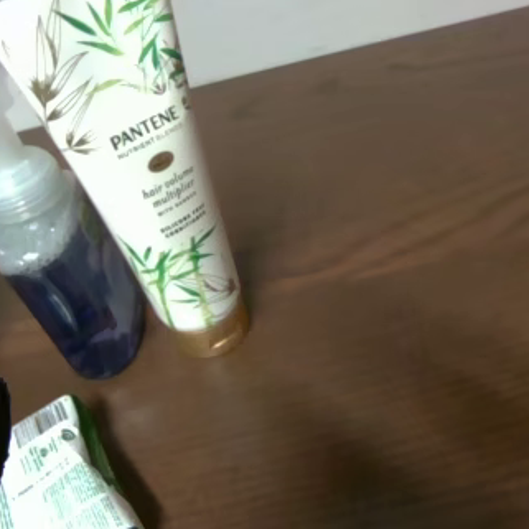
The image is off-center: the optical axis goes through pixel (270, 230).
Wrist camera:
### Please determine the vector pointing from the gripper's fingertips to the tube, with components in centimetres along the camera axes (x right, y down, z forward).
(-7.4, -11.4, 10.3)

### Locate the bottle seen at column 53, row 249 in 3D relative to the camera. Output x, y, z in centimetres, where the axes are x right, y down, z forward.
(-10.5, 0.9, 25.9)

